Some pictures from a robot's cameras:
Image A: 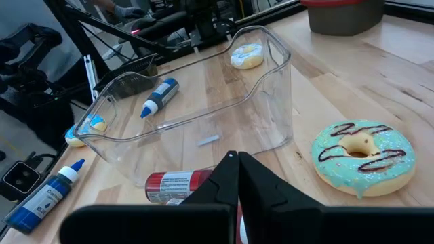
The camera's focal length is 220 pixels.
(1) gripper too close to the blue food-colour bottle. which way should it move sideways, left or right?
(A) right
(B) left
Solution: (A)
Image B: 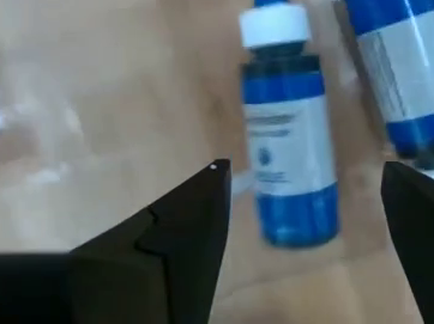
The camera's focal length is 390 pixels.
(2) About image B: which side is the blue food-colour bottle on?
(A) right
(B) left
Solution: (A)
